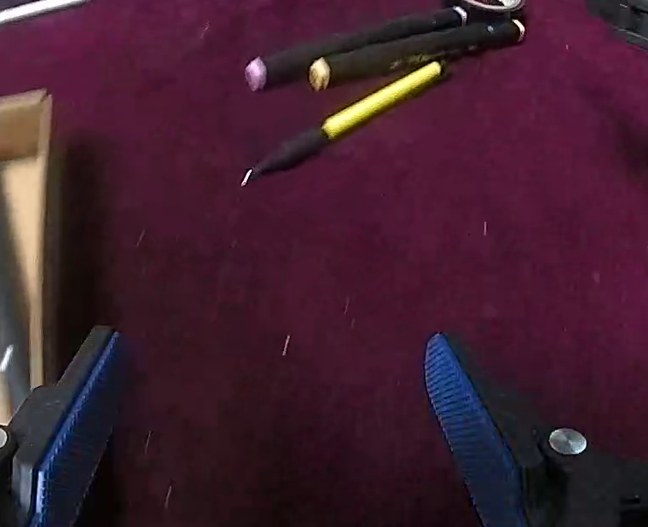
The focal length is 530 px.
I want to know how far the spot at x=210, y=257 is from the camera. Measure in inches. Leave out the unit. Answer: 8.7
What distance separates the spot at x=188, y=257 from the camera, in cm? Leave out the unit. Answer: 21.9
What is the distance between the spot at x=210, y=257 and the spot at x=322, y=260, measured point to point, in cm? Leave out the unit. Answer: 4.8
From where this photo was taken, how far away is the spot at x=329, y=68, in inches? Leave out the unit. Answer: 10.4
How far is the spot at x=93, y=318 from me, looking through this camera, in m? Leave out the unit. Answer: 0.202
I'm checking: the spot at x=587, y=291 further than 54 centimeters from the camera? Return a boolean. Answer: False
